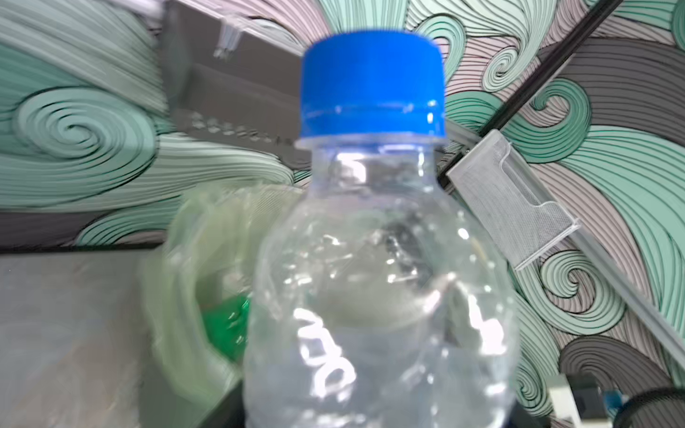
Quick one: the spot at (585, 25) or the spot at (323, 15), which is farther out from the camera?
The spot at (585, 25)
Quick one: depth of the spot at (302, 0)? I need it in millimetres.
About 396 mm
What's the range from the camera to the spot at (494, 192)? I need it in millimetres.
About 714 mm
